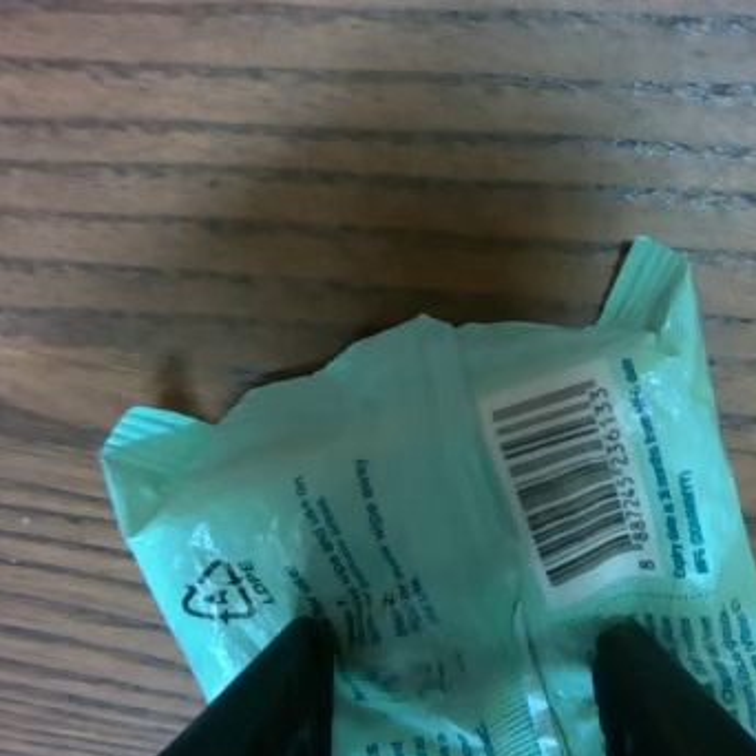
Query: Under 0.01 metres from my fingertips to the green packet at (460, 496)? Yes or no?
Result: No
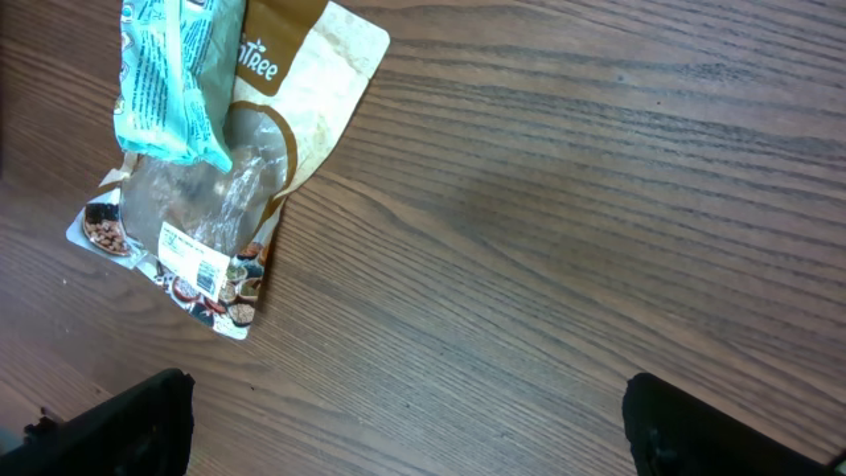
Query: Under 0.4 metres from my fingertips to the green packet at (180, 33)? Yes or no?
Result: Yes
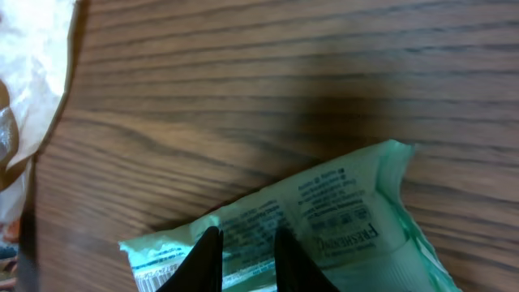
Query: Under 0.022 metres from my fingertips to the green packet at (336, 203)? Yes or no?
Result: No
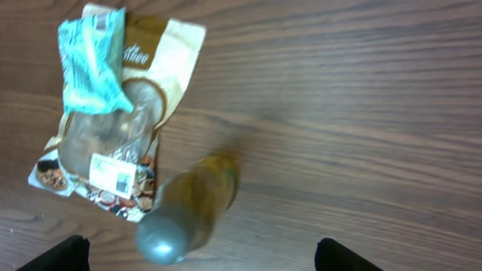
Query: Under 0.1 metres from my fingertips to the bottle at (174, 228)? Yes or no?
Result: Yes
